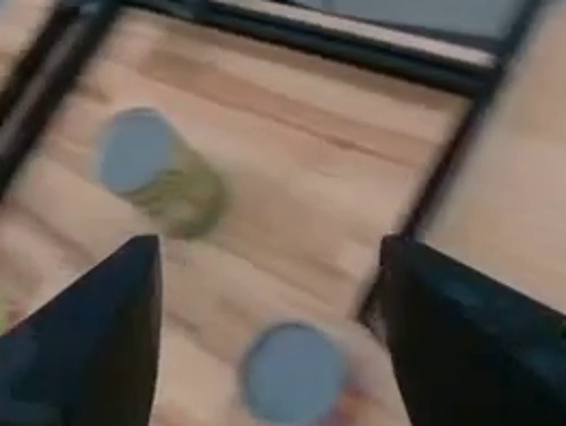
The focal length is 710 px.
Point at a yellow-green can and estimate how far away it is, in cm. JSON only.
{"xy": [154, 169], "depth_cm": 48.9}
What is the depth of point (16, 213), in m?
0.66
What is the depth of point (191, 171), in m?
0.52
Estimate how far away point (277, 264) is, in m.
0.53
